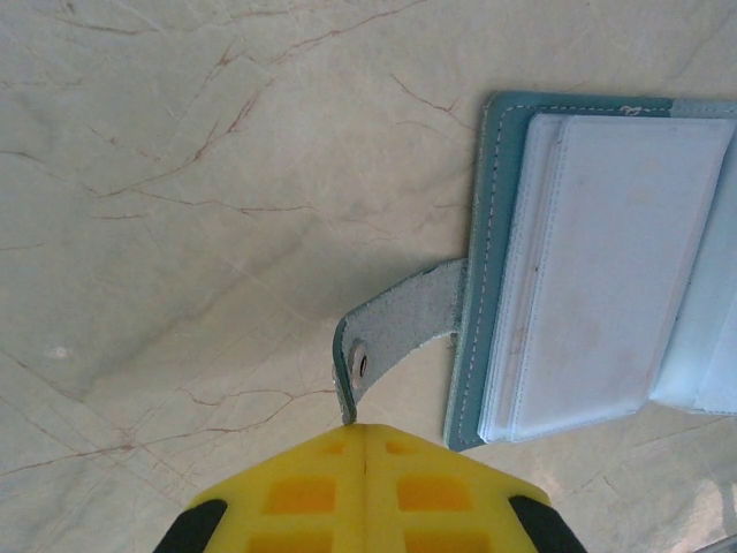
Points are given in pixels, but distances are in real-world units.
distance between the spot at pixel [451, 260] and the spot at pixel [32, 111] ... 9 centimetres.
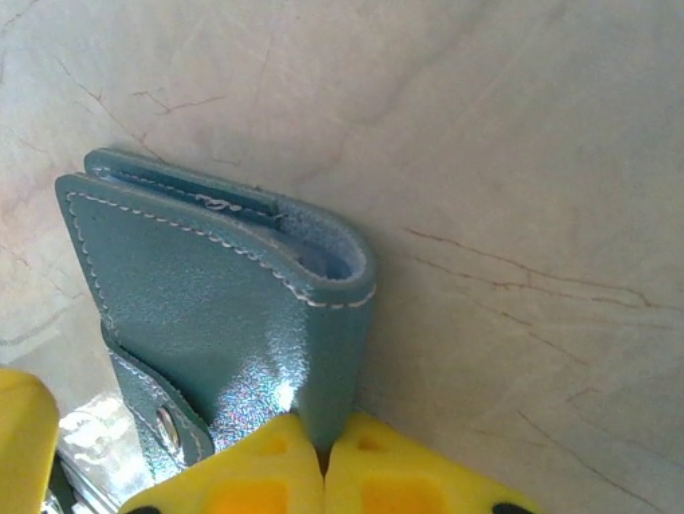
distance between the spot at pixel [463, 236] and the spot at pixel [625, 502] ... 4 centimetres.
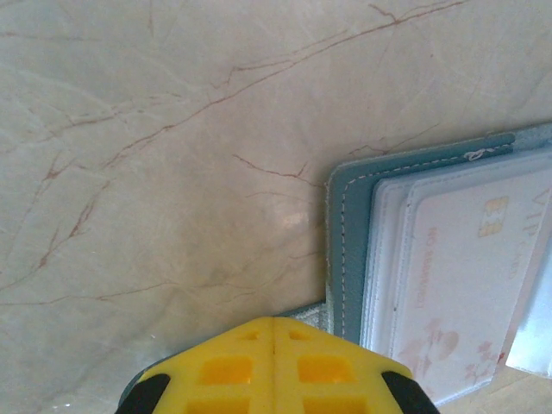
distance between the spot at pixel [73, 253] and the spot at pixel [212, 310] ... 4 centimetres.
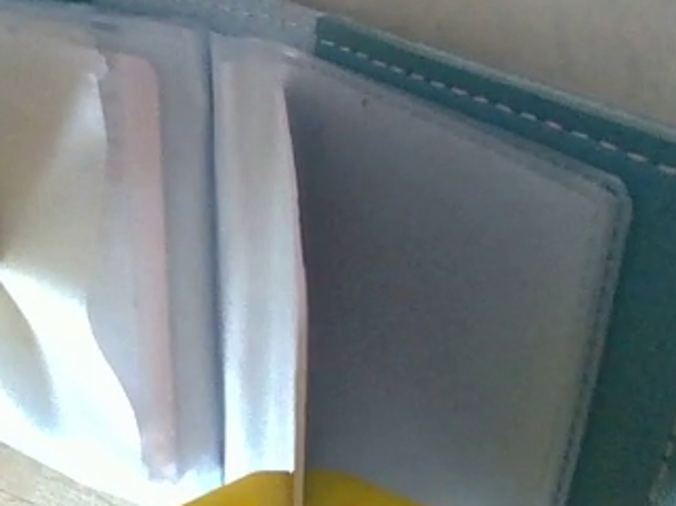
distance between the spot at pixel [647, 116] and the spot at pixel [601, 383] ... 4 centimetres.
